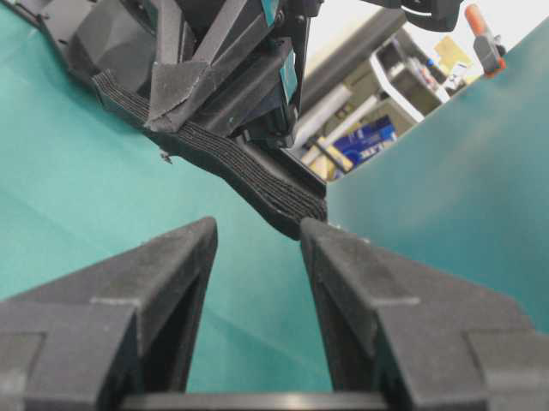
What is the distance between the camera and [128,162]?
1.959 ft

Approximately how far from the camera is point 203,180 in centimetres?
69.5

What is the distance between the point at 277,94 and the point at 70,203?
31.8 cm

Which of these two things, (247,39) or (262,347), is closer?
(247,39)

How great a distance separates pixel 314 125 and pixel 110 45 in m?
1.980

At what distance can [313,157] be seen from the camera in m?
2.386

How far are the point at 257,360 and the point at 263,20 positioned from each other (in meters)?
0.412

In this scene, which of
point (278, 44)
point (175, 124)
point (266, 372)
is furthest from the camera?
point (266, 372)

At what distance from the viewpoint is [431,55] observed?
7.538 ft

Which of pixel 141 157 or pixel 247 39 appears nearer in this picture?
pixel 247 39

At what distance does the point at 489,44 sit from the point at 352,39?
1.546m

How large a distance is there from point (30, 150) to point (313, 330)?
14.67 inches

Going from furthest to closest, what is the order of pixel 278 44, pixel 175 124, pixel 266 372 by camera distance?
pixel 266 372 > pixel 278 44 > pixel 175 124

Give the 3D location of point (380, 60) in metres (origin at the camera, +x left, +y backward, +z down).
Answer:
(-0.443, -2.267, -0.624)

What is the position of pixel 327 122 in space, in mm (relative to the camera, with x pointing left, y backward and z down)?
(-257, -2565, -419)

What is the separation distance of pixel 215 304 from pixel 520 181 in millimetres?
355

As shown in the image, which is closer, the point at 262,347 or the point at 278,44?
the point at 278,44

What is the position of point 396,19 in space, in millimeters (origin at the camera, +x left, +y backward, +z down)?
(-490, -2181, -762)

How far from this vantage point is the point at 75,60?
0.597 m

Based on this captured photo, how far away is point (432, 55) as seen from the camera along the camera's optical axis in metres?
2.310

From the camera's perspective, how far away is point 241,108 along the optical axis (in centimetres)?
20.3

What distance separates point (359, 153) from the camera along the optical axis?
239.5 cm

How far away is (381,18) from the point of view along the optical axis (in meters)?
2.194
